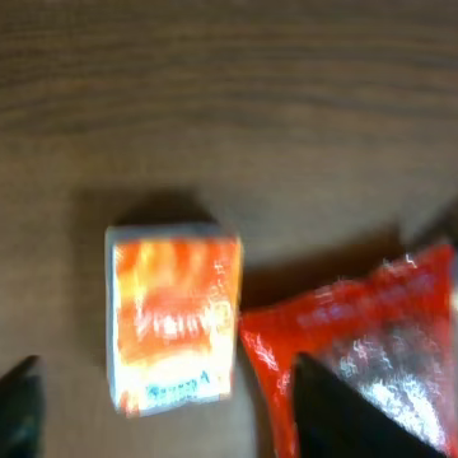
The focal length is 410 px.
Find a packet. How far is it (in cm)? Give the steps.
Location: (173, 262)
Endpoints: (107, 319), (235, 319)
Span in the image = 235 − 107 = 128 px
Physical span ≈ 5.6 cm
Depth = focal length × physical span ÷ span in the image = 410 × 5.6 ÷ 128 = 17.9 cm
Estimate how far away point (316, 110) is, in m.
0.190
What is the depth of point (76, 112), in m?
0.170
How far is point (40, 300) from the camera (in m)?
0.187
